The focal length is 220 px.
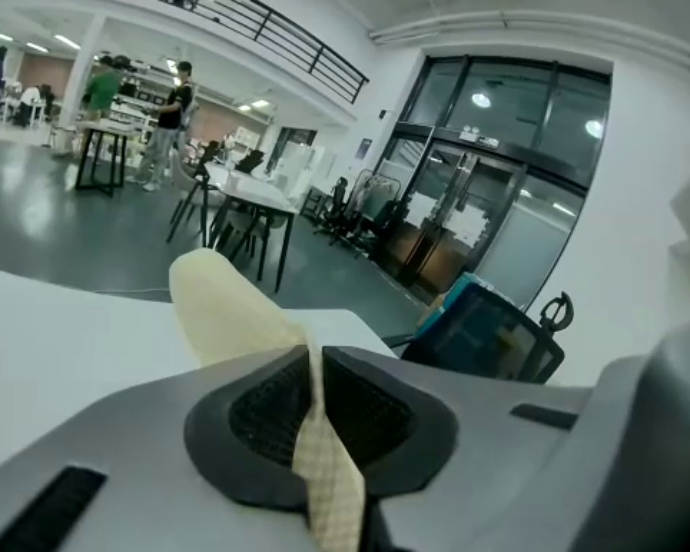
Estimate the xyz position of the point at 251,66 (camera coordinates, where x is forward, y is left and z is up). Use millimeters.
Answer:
(2500, 1557, 3661)

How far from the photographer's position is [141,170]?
2068mm

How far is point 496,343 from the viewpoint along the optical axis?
31.65 inches

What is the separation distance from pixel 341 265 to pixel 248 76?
13.858 ft

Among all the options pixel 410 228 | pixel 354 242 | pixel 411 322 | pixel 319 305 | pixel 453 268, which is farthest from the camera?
pixel 354 242

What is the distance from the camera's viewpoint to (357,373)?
3.64 inches

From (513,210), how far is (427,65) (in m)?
3.657

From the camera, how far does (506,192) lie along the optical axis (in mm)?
2645

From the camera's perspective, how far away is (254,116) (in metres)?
4.864

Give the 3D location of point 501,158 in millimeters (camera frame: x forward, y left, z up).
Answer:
(2631, -2404, 1642)

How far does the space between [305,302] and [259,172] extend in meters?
5.647

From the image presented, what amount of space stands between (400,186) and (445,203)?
838 mm

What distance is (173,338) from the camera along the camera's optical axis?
29.7cm

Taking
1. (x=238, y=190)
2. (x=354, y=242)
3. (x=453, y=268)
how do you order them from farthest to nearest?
(x=354, y=242), (x=453, y=268), (x=238, y=190)

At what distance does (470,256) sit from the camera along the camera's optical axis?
9.927ft

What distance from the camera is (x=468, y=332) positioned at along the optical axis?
2.812ft

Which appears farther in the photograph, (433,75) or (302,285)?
(433,75)

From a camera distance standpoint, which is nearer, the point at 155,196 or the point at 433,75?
the point at 155,196

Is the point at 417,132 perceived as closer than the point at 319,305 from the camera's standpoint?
No

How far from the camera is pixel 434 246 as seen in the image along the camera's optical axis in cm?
339.9

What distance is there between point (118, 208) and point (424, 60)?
599.4 centimetres

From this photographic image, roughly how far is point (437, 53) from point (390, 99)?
1.511m

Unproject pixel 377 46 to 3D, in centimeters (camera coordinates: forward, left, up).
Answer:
(355.6, -101.9, 549.1)
